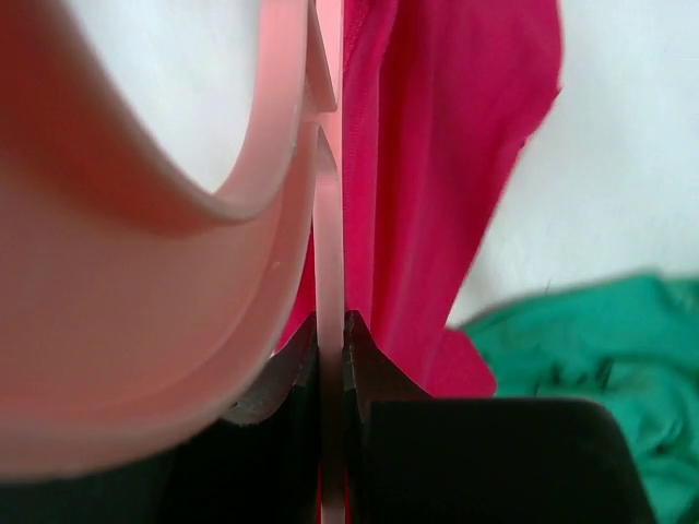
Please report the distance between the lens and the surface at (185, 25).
34.1 cm.

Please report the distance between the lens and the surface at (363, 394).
7.8 cm.

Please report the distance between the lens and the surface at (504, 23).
32.0 cm.

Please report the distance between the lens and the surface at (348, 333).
11.9 cm.

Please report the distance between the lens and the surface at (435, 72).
31.6 cm.

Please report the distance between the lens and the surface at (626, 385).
29.7 cm.

